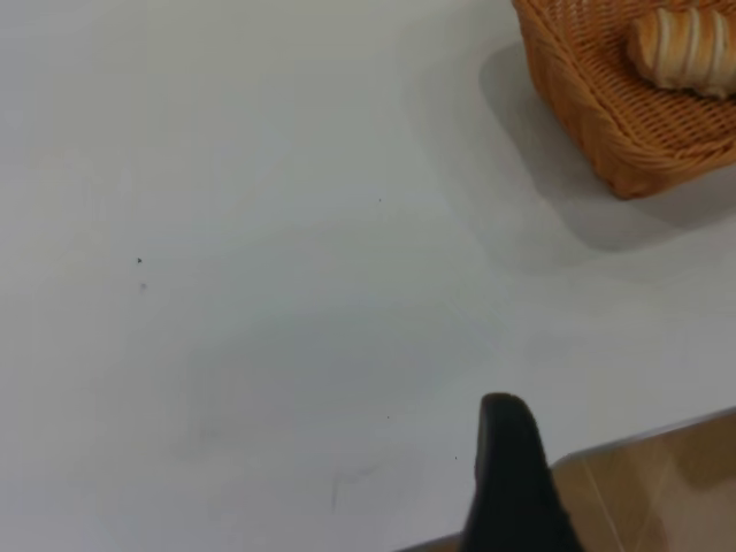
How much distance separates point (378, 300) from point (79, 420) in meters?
0.178

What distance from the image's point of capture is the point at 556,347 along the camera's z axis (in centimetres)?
40.9

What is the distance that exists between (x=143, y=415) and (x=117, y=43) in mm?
303

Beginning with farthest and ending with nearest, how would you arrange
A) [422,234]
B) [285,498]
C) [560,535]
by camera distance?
[422,234] → [285,498] → [560,535]

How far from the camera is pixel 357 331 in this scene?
1.354ft

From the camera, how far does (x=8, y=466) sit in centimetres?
36.7

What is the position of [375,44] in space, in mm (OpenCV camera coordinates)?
(-1, -183, 540)

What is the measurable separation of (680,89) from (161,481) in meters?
0.385

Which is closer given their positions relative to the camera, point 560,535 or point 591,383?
point 560,535

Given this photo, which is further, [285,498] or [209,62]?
[209,62]

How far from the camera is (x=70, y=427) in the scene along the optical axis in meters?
0.379

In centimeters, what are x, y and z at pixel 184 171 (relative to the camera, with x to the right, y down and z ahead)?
(-12.8, -7.5, 47.2)

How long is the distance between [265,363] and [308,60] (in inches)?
9.86

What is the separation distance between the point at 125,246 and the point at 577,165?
0.300 metres

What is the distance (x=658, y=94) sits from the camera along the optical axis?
0.451 metres

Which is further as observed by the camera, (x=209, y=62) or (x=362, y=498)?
(x=209, y=62)

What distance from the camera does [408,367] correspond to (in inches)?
15.79

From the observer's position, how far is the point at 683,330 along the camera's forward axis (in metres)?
0.414

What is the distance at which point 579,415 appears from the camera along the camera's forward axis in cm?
38.7

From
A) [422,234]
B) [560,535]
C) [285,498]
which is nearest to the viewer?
[560,535]

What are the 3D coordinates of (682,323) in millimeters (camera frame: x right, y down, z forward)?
(180, 24, 417)

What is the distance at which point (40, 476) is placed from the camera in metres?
0.365

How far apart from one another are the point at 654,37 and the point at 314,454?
0.314m
